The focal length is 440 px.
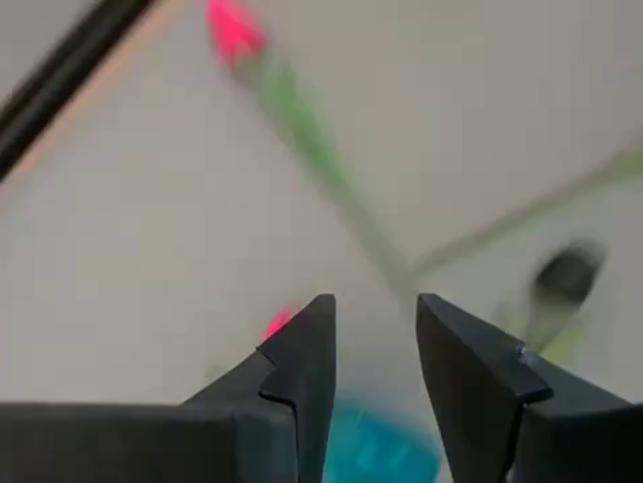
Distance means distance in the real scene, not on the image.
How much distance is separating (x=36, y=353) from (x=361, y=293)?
215mm

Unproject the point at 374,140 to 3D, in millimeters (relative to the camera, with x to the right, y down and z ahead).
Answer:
(39, -74, 318)

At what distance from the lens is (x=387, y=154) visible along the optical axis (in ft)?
1.040

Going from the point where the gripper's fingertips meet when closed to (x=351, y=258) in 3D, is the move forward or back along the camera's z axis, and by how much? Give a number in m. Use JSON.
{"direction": "forward", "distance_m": 0.197}

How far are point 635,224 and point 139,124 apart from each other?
1.238 feet

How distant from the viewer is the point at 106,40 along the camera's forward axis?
303mm

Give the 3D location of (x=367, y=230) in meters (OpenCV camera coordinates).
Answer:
(0.033, -0.008, 0.309)

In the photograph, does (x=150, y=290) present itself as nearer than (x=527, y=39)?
Yes

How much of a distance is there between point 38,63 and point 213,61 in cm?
11.3

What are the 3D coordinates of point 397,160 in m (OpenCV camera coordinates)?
(0.056, -0.059, 0.317)

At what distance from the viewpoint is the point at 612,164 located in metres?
0.328

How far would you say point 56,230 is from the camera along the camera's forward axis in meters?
0.294

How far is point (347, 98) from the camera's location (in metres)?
0.320

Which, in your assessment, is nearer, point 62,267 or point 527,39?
point 62,267

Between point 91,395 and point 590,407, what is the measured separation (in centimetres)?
30.2

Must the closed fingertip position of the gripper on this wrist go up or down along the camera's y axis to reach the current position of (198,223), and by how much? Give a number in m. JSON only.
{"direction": "up", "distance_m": 0.032}

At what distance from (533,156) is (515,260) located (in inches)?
3.24

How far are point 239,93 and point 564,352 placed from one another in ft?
0.991

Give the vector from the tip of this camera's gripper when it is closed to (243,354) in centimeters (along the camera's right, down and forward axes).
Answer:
(-6.7, 5.6, 18.4)

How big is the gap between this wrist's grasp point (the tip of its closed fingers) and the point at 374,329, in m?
0.198

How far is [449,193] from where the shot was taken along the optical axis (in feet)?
1.041

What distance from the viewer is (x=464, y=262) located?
31.2 centimetres

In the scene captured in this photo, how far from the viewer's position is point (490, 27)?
1.096 feet

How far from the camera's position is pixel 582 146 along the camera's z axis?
0.329 meters
